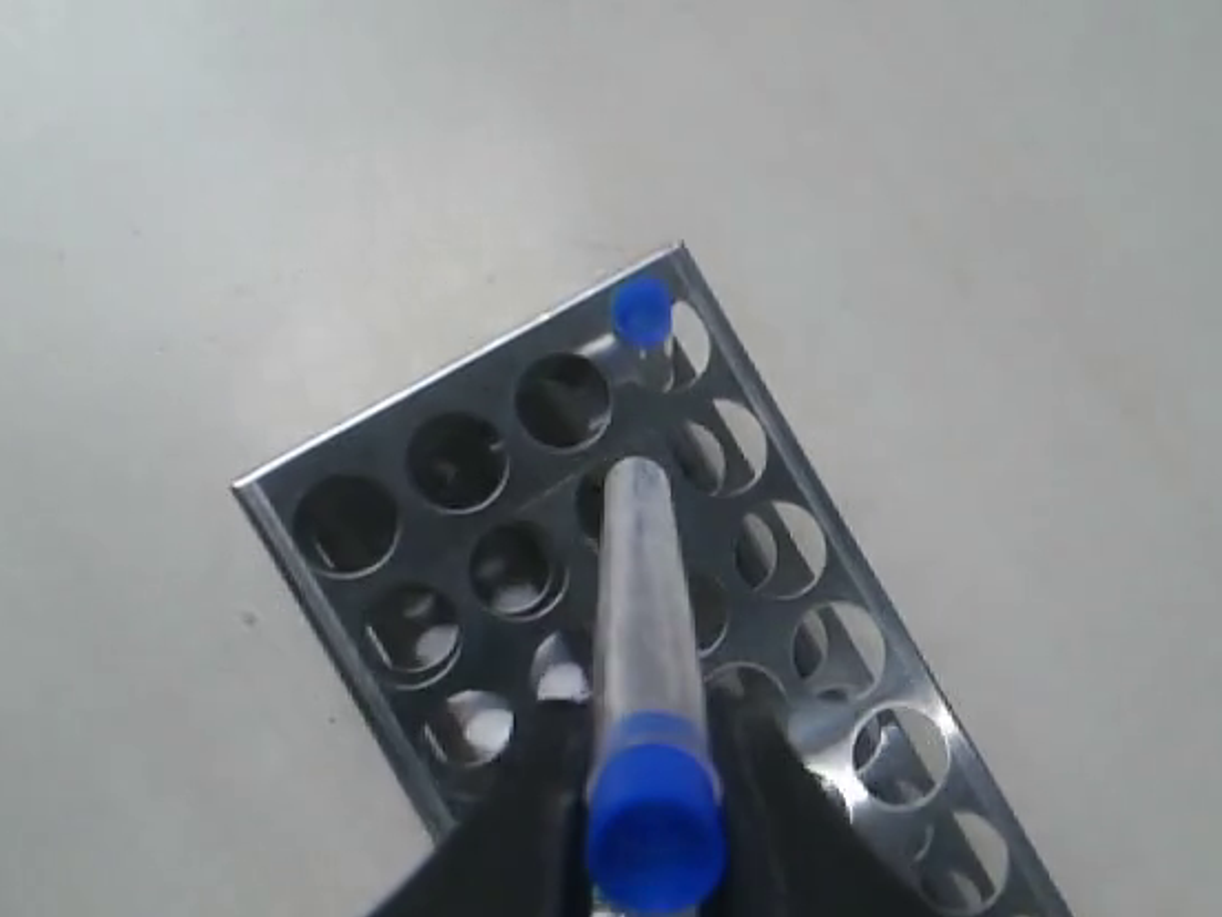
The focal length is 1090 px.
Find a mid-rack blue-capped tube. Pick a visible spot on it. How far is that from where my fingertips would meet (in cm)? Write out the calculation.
Where the fingertips would meet: pixel (652, 776), depth ≈ 12.0 cm
Mid-rack blue-capped tube: pixel (656, 829), depth ≈ 9.3 cm
Forward = object depth - fingertip depth = 9.3 - 12.0 = -2.7 cm
Right of the fingertips ≈ 0.0 cm
Down from the fingertips ≈ -0.3 cm
Distance = √(forward² + right² + down²) = √((-2.7)² + 0.0² + (-0.3)²) = 2.7 cm
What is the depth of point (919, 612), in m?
0.333
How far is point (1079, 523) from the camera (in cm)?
34.6
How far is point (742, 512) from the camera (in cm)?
23.6
